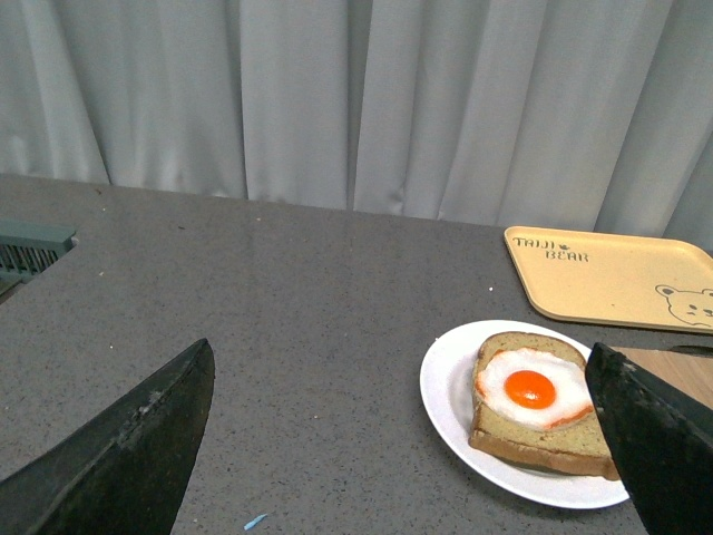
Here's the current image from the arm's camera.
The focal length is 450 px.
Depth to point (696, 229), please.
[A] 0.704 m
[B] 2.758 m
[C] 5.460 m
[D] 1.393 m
A
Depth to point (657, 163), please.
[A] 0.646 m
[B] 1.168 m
A
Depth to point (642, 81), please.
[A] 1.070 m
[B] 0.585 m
B
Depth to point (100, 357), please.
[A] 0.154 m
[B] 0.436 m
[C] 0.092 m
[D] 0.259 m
B
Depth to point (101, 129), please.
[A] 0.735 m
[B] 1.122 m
A
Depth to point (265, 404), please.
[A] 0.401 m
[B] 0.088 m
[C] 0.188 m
A
